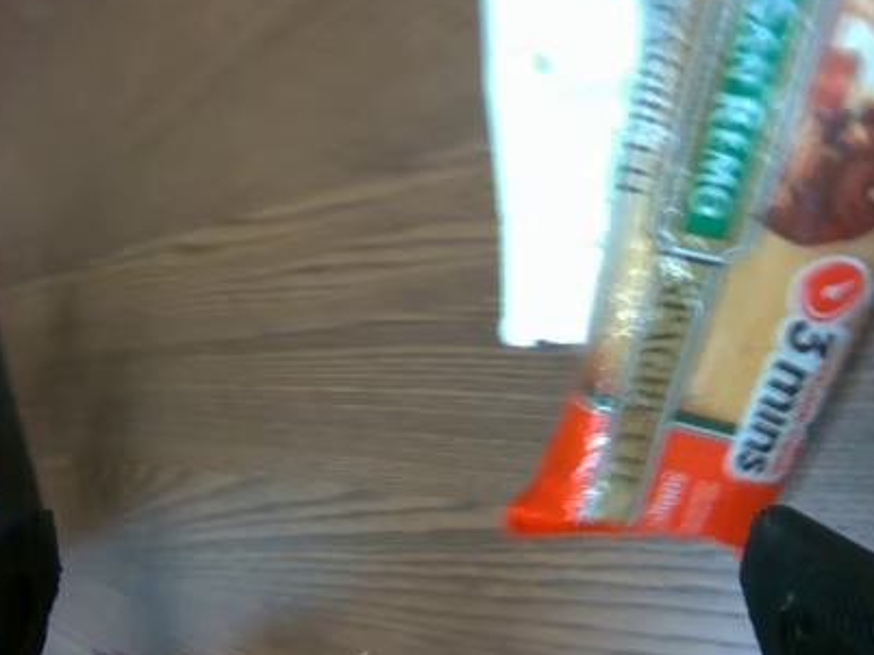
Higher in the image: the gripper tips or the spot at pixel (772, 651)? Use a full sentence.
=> In the image, the gripper tips appear higher than the spot at pixel (772, 651).
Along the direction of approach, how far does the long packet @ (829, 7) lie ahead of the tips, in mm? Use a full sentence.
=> Depth-wise, along the approach, the long packet @ (829, 7) lies in front of the fingers by 102 millimeters.
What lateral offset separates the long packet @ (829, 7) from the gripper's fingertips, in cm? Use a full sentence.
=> In the left-right direction, the long packet @ (829, 7) is displaced from the claw by 9.9 centimeters right.
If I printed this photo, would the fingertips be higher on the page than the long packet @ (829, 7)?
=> No.
